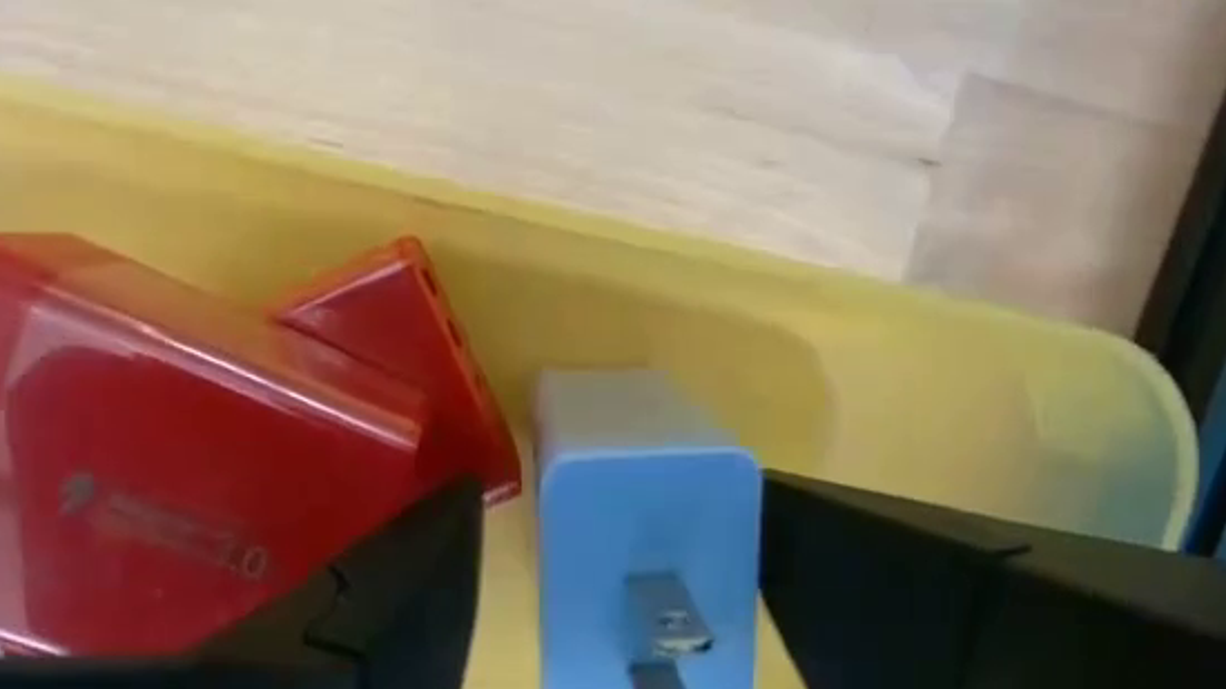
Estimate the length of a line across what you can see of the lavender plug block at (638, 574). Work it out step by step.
Physical size ≈ 2.7 cm
Endpoints: (541, 576), (759, 572)
Apparent size = √((759 - 541)² + (576 - 572)²) = 218 px
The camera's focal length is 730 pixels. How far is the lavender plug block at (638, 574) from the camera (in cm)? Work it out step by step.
Depth = focal length · physical size / apparent size = 730 · 2.7 / 218 = 9.0 cm
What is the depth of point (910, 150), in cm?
13.6
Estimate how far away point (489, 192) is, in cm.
13.3
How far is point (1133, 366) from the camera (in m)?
0.142
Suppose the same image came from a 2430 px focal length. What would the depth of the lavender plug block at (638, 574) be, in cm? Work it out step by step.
Depth = focal length · physical size / apparent size = 2430 · 2.7 / 218 = 30.1 cm
